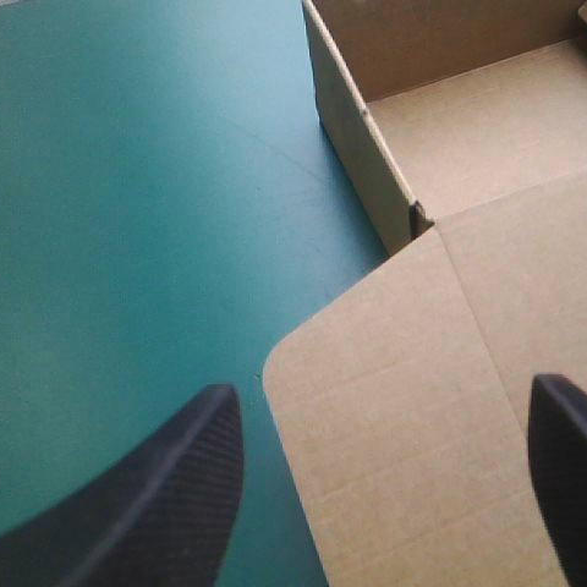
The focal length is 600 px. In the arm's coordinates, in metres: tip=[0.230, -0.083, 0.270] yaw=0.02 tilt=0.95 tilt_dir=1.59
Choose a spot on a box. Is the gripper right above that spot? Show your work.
Box: at (457, 104)
Spot straight below the gripper: (386, 564)
Gap right in the image ~ 0.062 m
Gap up in the image ~ 0.298 m
Image right, in the arm's axes = (cos(yaw), sin(yaw)) = (cos(0.02), sin(0.02)) = (1.000, 0.020)
Image up, in the arm's axes = (-sin(yaw), cos(yaw)) = (-0.020, 1.000)
Move = gap right * image right + gap up * image up = 0.062 * (1.000, 0.020) + 0.298 * (-0.020, 1.000) = (0.056, 0.299) m
New position = tip + move = (0.230, -0.083) + (0.056, 0.299) = (0.286, 0.216) m
Distance to move = sqrt(0.056**2 + 0.299**2) = 0.304 m
Lined up (within 0.02 m)? 0.304 >= 0.02, so no
